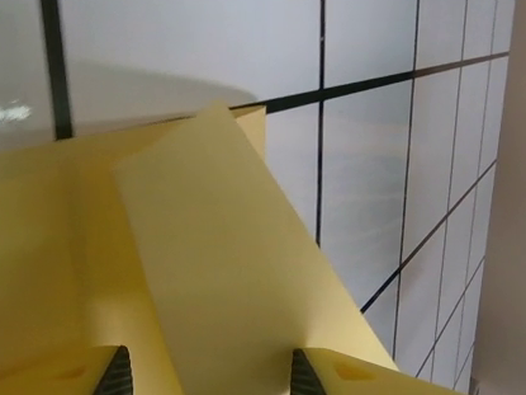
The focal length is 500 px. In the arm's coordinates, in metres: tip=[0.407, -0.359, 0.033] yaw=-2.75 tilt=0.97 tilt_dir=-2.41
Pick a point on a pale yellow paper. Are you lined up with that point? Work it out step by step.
Pale yellow paper: at (245, 286)
Going straight down, the gripper lands at: (211, 370)
Error right in the image: about 0.011 m
Error up in the image: about 0.014 m
Image right, in the arm's axes = (cos(yaw), sin(yaw)) = (cos(-2.75), sin(-2.75)) = (-0.924, -0.382)
Image up, in the arm's axes = (-sin(yaw), cos(yaw)) = (0.382, -0.924)
Move = error right * image right + error up * image up = 0.011 * (-0.924, -0.382) + 0.014 * (0.382, -0.924) = (-0.005, -0.017) m
New position = tip + move = (0.407, -0.359) + (-0.005, -0.017) = (0.402, -0.376) m
Distance to move = sqrt((-0.005)^2 + (-0.017)^2) = 0.018 m
Lined up (within 0.02 m)? 0.018 < 0.02, so yes
